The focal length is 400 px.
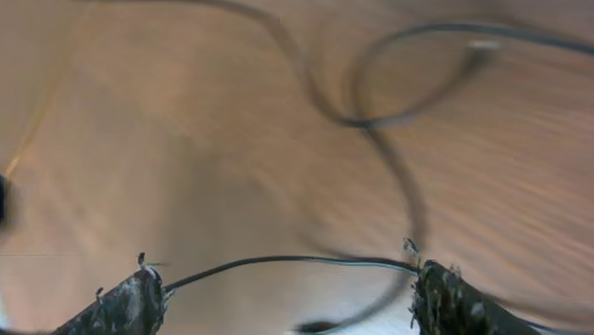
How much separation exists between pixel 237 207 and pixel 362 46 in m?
0.212

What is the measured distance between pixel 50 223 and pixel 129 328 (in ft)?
2.288

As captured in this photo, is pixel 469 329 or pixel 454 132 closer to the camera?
pixel 469 329

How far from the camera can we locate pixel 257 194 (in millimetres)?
422

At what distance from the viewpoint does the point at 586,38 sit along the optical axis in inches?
11.47

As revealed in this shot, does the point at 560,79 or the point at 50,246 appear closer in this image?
the point at 560,79

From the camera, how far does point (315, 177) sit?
15.25 inches

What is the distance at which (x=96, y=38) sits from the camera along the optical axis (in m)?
0.727

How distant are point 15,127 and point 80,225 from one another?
1.082ft

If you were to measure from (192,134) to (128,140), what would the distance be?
0.144 m

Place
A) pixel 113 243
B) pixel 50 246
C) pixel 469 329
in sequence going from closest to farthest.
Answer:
1. pixel 469 329
2. pixel 113 243
3. pixel 50 246

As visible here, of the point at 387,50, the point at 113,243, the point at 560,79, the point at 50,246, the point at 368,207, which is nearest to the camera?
the point at 560,79

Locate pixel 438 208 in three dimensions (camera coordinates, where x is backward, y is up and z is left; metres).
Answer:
(-0.318, -0.033, -0.111)

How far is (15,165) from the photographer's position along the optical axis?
79.0 cm

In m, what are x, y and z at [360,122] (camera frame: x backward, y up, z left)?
(-0.375, 0.042, -0.059)

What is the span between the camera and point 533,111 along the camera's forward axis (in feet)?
0.979

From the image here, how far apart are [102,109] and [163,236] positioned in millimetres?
296

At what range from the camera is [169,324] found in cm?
44.6

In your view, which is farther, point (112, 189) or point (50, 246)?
point (50, 246)

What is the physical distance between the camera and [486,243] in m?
0.294

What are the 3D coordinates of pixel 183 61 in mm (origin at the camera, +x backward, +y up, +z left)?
(-554, 151, 163)

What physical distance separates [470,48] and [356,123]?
0.114 meters

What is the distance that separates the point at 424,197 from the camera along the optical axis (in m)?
0.327
